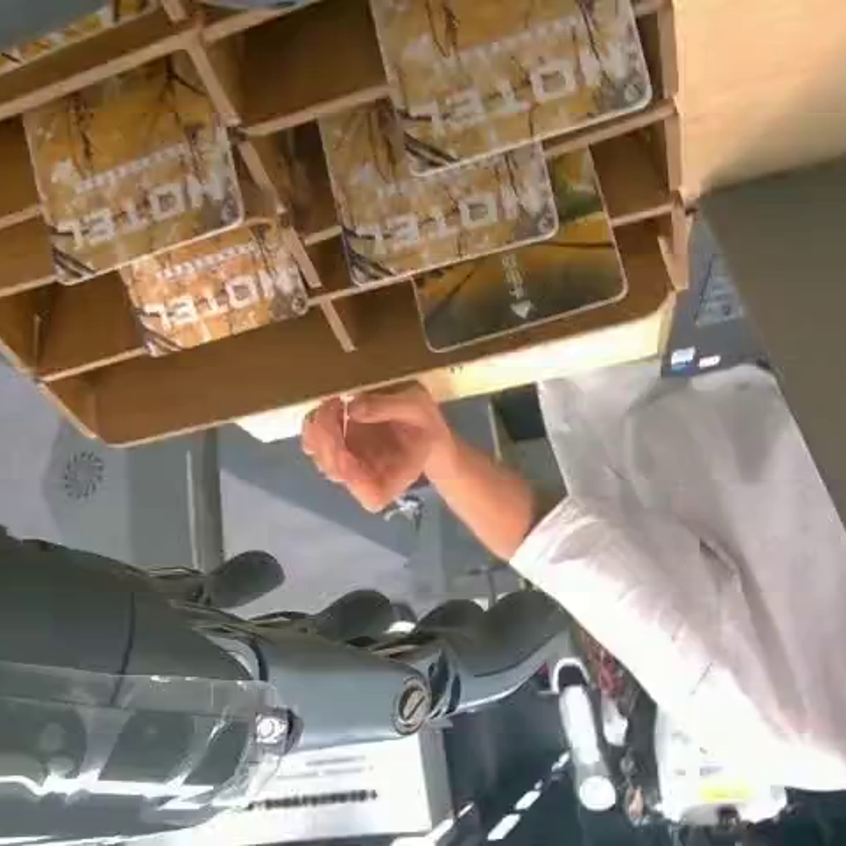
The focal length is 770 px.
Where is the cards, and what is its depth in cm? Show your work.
Location: (133, 170)
Endpoints: (40, 200), (229, 130)
Apparent size = √((229 − 40)² + (200 − 130)²) = 202 px
Actual size ≈ 5.4 cm
Distance from the camera = focal length × actual size / apparent size = 770 × 5.4 / 202 = 20.6 cm
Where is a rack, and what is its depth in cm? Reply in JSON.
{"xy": [228, 379], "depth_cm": 25.7}
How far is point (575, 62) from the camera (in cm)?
17.2
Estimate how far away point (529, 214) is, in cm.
19.7
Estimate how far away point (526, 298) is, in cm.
21.0
